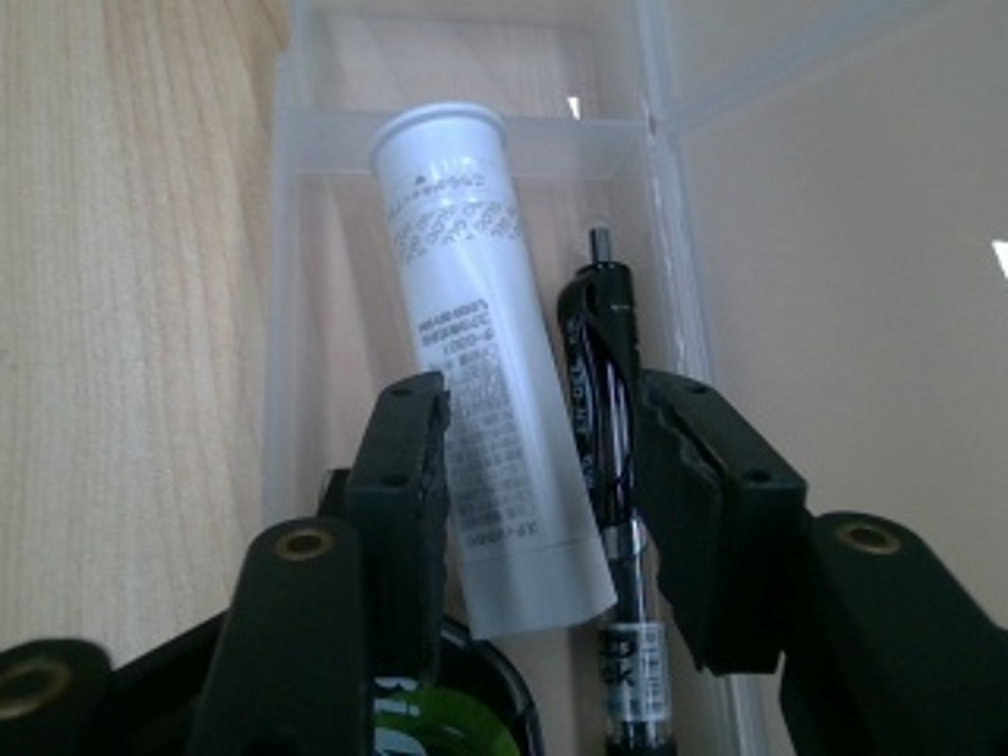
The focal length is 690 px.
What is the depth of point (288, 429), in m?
0.128
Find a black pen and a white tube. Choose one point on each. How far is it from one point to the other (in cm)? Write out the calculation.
Black pen: pixel (606, 360), depth: about 13.0 cm
White tube: pixel (480, 316), depth: about 11.2 cm
Difference in the image plane: about 2.5 cm
Depth difference = 13.0 - 11.2 = 1.8 cm
Total distance = sqrt(difference in the image plane^2 + depth difference^2) = sqrt(2.5^2 + 1.8^2) = 3.1 cm
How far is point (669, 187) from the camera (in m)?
0.153
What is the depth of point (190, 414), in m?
0.126
